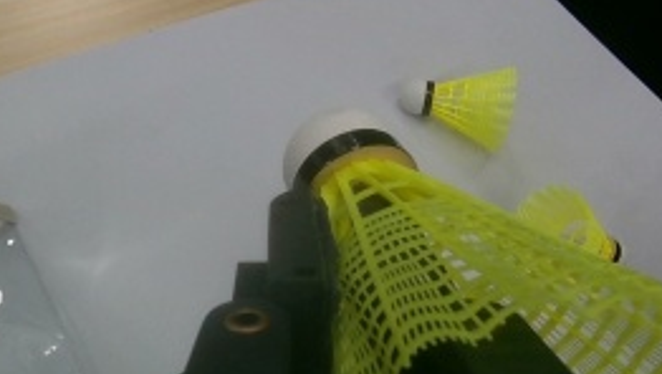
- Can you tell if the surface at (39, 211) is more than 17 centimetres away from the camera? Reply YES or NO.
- YES
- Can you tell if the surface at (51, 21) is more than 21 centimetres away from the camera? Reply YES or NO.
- YES
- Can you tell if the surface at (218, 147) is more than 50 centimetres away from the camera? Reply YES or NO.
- NO
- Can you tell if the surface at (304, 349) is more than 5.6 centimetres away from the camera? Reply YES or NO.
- YES
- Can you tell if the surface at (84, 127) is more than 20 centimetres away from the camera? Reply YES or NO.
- YES
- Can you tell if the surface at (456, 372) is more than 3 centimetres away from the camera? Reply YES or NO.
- YES
